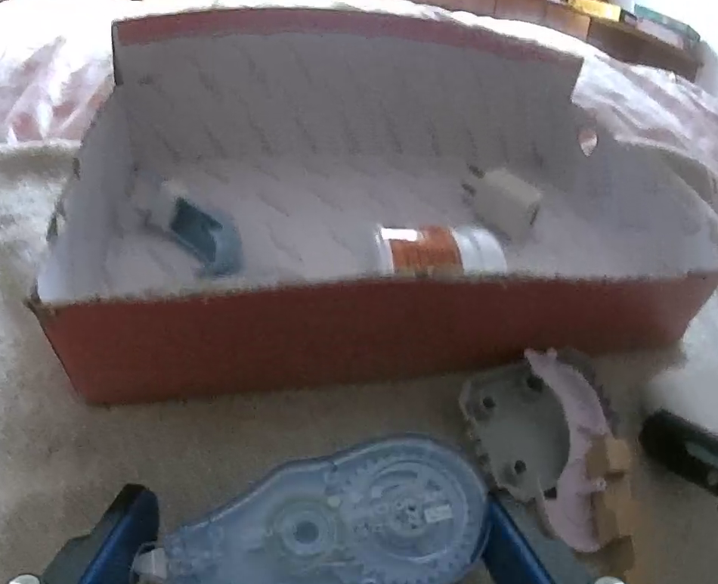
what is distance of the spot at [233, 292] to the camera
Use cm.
Somewhere near 11.3 cm.
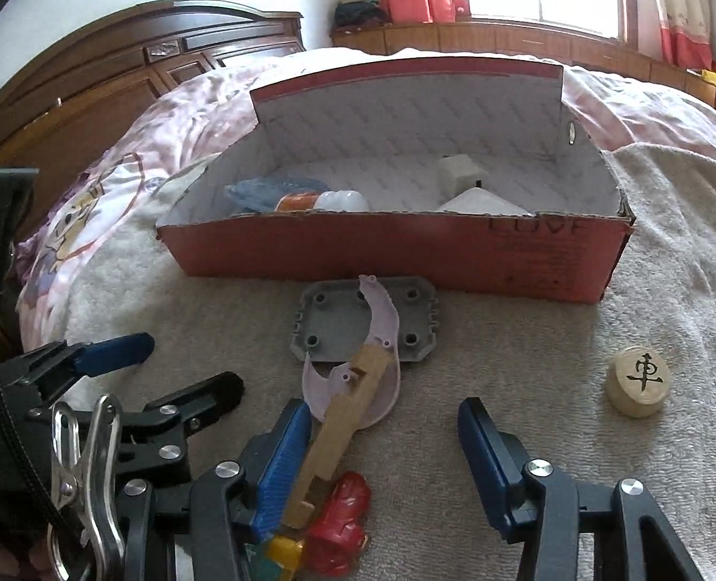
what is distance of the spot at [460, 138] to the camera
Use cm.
Somewhere near 25.4 cm.
